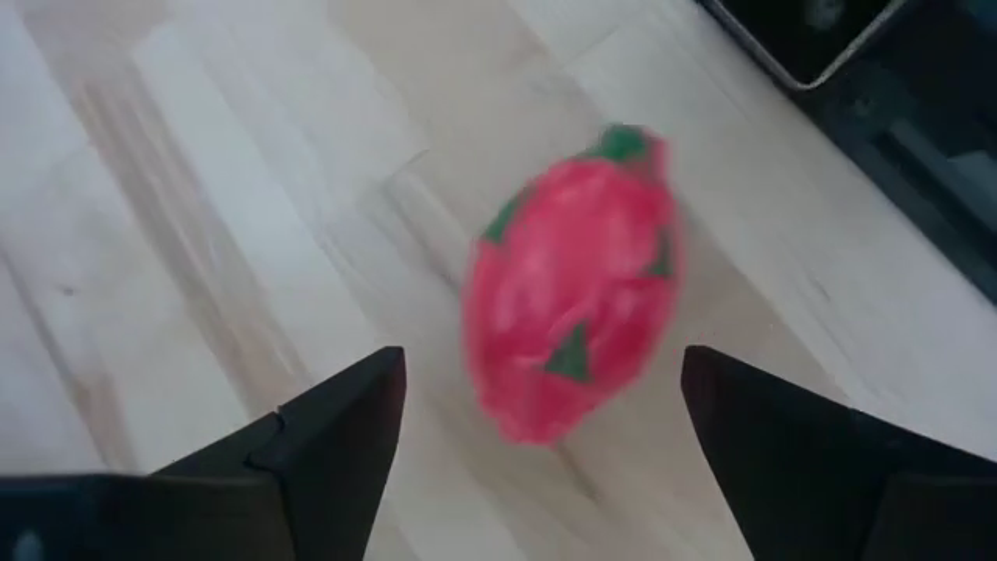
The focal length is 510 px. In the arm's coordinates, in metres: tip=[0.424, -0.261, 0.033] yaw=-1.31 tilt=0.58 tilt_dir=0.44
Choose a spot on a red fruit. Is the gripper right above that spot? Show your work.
Red fruit: pixel (572, 287)
Spot straight below the gripper: (549, 372)
Offset right in the image ≈ 0.005 m
Offset up in the image ≈ 0.015 m
Image right, in the arm's axes = (cos(yaw), sin(yaw)) = (cos(-1.31), sin(-1.31)) = (0.258, -0.966)
Image up, in the arm's axes = (-sin(yaw), cos(yaw)) = (0.966, 0.258)
Move = offset right · image right + offset up · image up = 0.005 · (0.258, -0.966) + 0.015 · (0.966, 0.258) = (0.016, -0.001) m
Target = tip + move = (0.424, -0.261) + (0.016, -0.001) = (0.440, -0.262) m
Length of the move = √(0.016² + (-0.001)²) = 0.016 m
Lined up (within 0.02 m)? 0.016 < 0.02, so yes
